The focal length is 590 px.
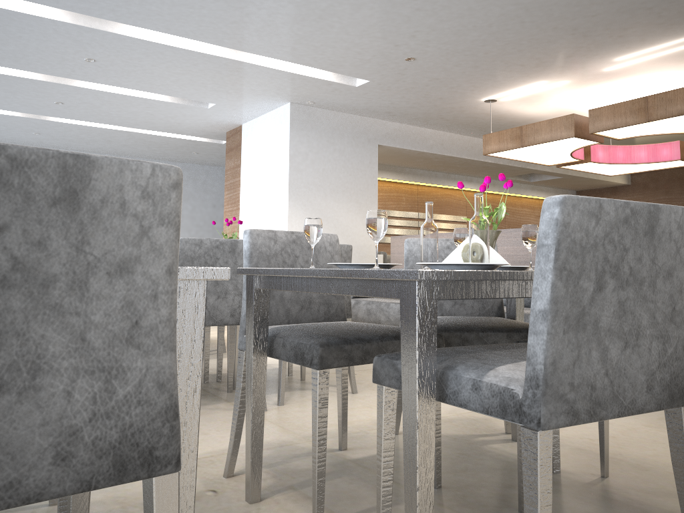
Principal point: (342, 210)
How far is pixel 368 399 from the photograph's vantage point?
114 inches

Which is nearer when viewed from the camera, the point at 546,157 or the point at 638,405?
the point at 638,405

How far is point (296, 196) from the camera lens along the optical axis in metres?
6.62

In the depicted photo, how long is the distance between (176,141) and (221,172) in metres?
2.18

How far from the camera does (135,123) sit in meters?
7.75

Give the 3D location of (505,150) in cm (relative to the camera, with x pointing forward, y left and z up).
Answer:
(623, -172, 63)

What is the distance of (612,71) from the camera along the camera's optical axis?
5.51m

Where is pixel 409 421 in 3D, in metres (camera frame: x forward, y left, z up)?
(1.08, -0.12, -0.39)

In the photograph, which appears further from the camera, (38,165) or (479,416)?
(479,416)

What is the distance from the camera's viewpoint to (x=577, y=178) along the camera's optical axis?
986cm

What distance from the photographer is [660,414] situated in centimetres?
265

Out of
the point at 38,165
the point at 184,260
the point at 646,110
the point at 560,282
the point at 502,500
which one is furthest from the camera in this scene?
the point at 646,110

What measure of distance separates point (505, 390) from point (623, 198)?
10704 mm

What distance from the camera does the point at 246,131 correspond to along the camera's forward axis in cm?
761

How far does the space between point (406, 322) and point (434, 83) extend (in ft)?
16.8

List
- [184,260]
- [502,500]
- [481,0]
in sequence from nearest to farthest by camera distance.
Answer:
[502,500], [184,260], [481,0]

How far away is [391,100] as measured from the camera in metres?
6.55

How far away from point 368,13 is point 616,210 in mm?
3623

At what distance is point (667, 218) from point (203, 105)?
6.38 m

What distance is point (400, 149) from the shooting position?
7657mm

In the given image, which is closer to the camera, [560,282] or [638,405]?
[560,282]

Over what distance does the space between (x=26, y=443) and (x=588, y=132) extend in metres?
5.82

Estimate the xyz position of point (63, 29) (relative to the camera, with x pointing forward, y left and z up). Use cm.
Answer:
(469, 221, 143)
